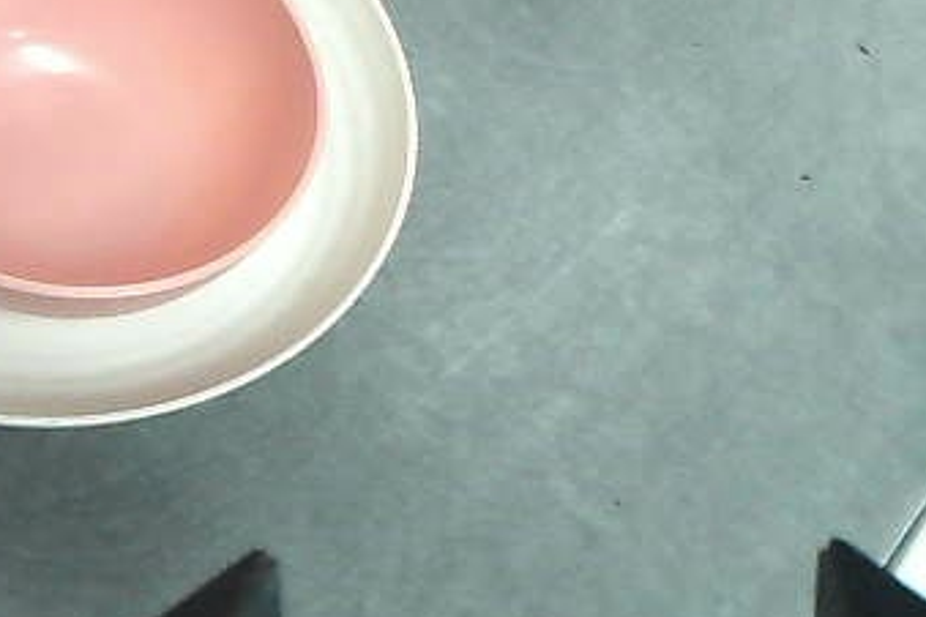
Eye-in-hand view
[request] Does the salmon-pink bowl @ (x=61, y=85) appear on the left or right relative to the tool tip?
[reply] left
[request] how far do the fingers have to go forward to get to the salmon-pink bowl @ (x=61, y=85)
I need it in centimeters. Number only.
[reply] 25.0
